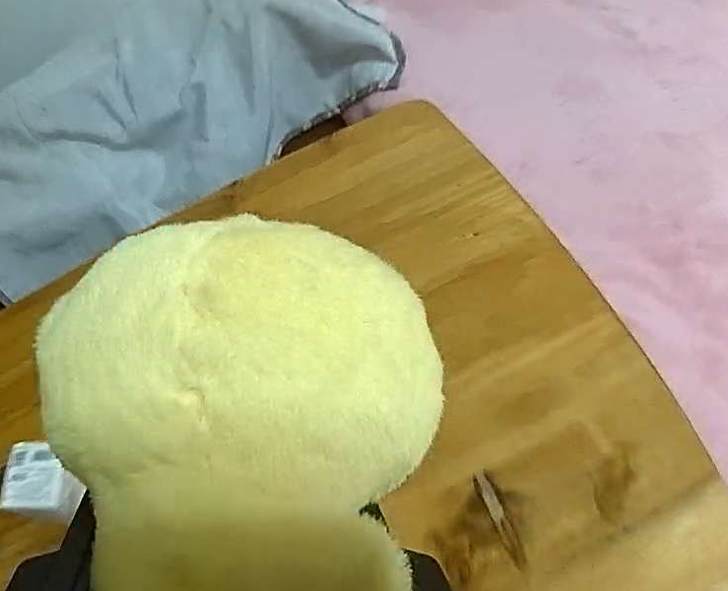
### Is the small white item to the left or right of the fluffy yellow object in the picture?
Left

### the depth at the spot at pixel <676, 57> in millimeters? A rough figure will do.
561

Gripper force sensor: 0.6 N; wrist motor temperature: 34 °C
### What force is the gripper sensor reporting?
The gripper force sensor reads 0.6 N.

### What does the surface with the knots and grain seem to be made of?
Varnished wood

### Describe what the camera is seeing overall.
A fluffy pale yellow object, which looks like a plush toy, fills much of the view in front of the dark gripper. Below it is a wooden surface with a curved edge and a small white item on the left. A greyish cloth and a fuzzy pink covering can be seen beyond the wood.

